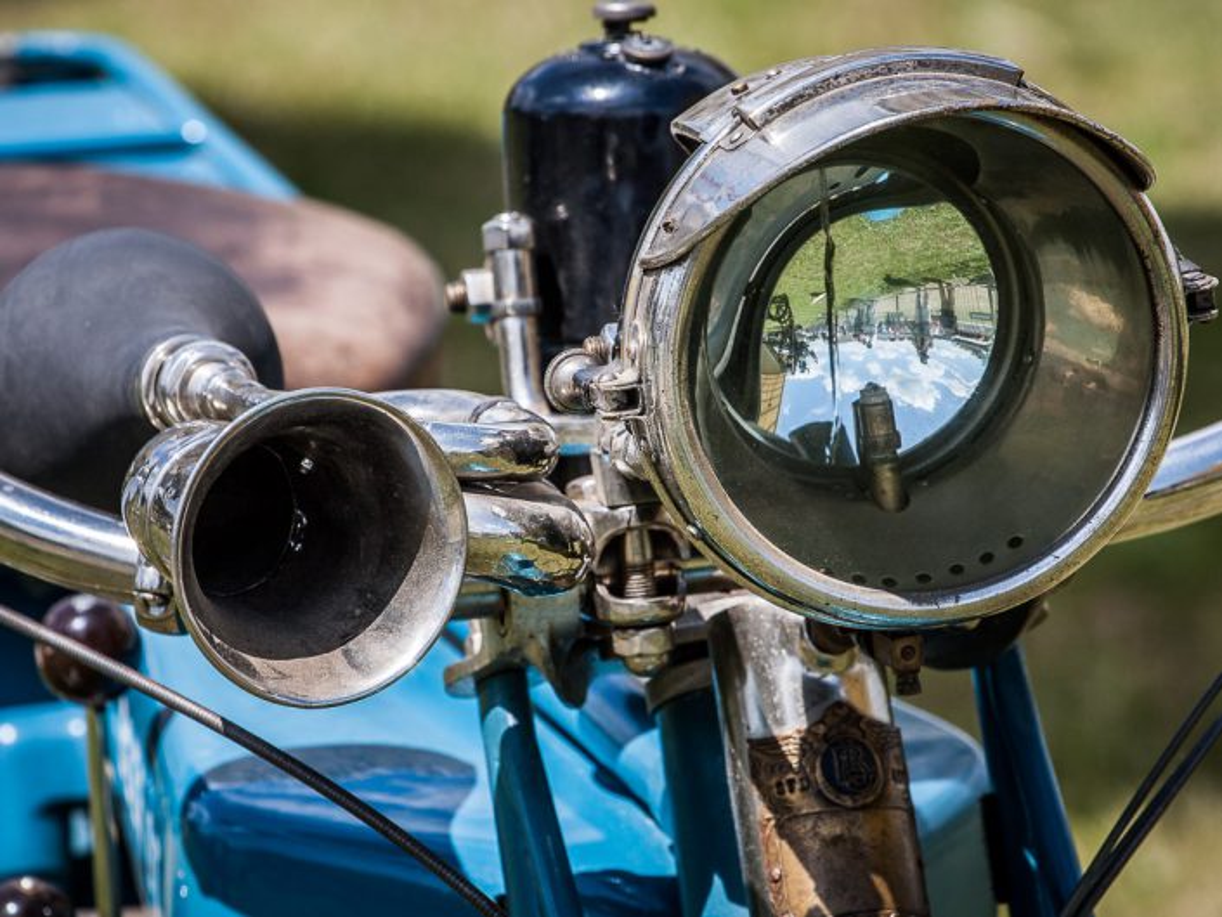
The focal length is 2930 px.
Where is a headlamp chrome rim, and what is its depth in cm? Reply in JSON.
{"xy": [694, 259], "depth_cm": 81.4}
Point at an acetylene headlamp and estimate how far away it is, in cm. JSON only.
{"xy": [900, 335], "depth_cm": 86.1}
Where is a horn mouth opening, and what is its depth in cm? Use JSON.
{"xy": [318, 546], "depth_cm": 87.5}
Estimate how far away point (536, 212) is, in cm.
107.2
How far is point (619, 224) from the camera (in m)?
1.065
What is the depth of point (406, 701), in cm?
118.7
